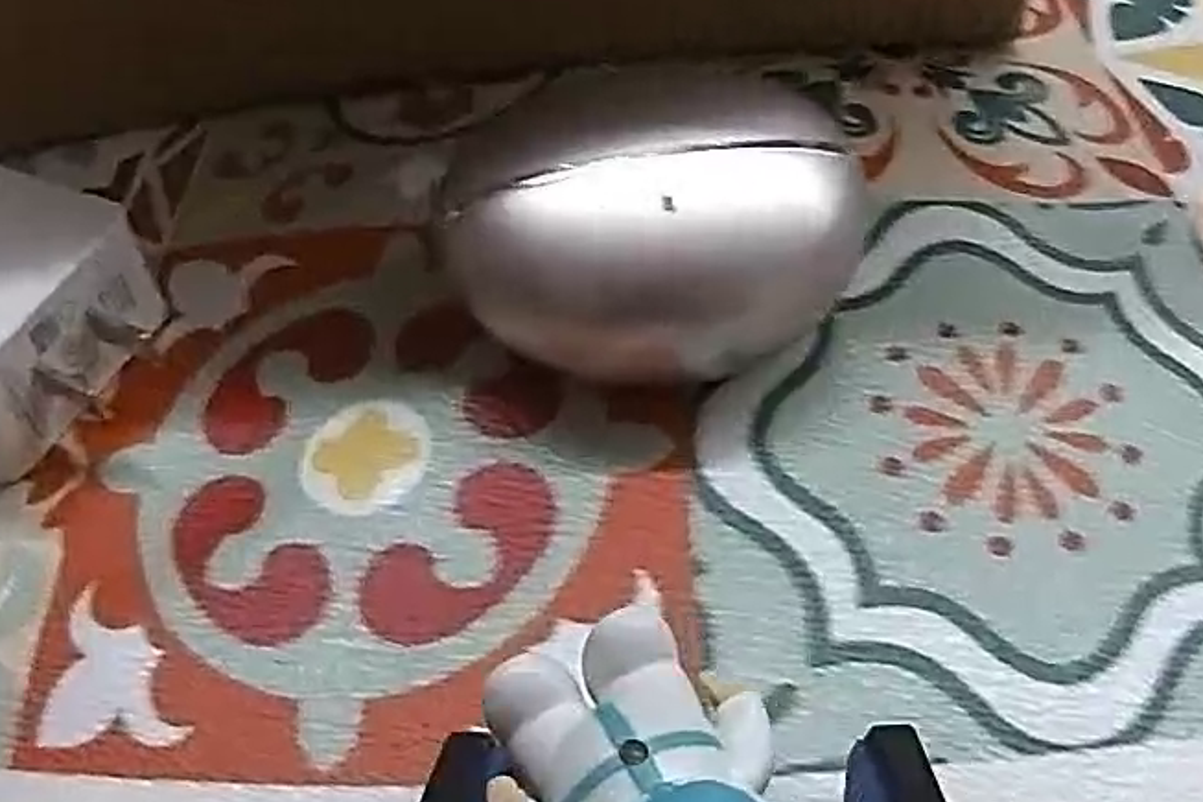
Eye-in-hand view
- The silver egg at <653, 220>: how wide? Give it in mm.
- 60 mm
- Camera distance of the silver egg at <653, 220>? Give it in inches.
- 5.7 in
